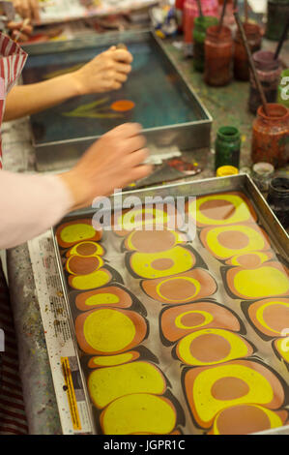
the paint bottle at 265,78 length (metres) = 0.13
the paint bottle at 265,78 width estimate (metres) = 0.06
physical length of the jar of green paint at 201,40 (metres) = 0.12
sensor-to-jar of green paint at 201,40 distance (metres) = 1.69
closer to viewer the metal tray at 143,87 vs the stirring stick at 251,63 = stirring stick
